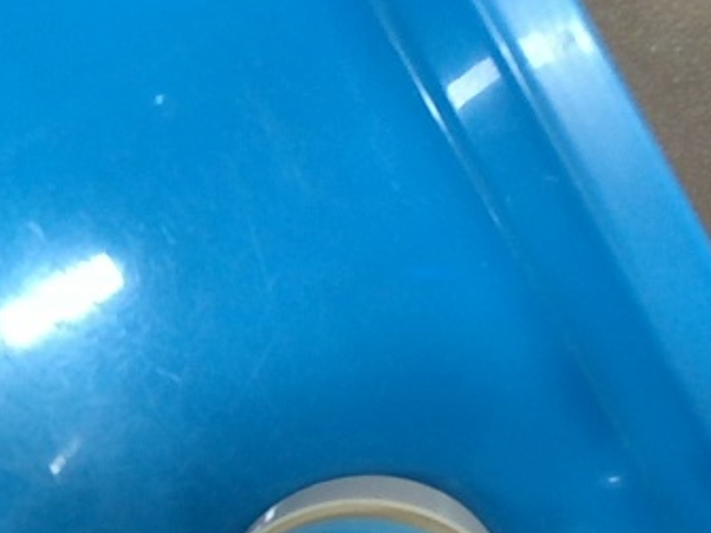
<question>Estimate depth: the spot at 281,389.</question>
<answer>Roughly 15.6 centimetres.</answer>
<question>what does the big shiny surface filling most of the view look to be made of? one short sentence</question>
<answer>It looks like glossy plastic.</answer>
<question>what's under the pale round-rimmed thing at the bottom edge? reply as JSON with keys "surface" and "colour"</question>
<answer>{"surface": "tray", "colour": "blue"}</answer>
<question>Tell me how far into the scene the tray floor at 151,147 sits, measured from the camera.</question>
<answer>Roughly 15.7 centimetres.</answer>
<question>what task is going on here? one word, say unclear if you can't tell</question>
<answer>Unclear</answer>
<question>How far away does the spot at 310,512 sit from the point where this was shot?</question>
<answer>Roughly 14.1 centimetres.</answer>
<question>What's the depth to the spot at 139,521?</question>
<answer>Roughly 16.1 centimetres.</answer>
